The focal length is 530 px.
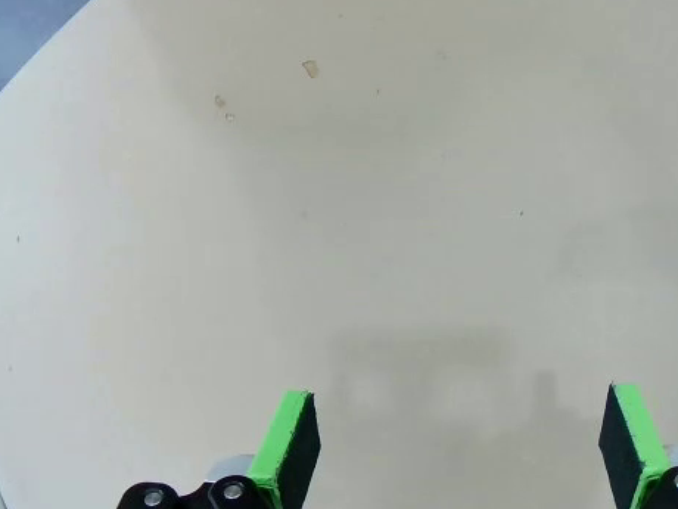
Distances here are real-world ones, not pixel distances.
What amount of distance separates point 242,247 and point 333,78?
103mm

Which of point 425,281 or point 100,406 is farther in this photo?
point 100,406

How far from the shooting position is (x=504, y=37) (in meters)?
0.249

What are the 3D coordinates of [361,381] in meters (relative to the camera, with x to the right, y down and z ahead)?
(0.011, 0.061, 0.253)

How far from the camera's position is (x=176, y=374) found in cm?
28.8

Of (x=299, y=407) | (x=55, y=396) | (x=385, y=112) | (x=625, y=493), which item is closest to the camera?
(x=625, y=493)

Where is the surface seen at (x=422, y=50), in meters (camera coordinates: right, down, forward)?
(0.043, -0.106, 0.263)

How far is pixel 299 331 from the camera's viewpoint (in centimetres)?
26.6

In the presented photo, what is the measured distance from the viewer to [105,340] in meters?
0.307

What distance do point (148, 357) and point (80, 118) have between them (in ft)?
0.574

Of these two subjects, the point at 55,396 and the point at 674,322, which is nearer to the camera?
the point at 674,322

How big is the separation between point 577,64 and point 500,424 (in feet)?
0.587

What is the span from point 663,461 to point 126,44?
0.376 m

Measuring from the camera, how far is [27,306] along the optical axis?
1.101ft

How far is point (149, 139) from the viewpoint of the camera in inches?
12.33

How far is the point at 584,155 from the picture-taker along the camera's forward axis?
23.0cm

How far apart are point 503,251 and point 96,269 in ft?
0.798

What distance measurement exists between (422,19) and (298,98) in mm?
80

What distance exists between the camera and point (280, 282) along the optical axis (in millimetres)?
273

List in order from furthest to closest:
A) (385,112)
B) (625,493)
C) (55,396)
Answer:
(55,396), (385,112), (625,493)

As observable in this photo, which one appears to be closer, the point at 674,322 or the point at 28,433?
the point at 674,322

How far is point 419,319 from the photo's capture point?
248mm

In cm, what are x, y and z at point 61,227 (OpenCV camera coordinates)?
(-19.0, -1.6, 33.1)
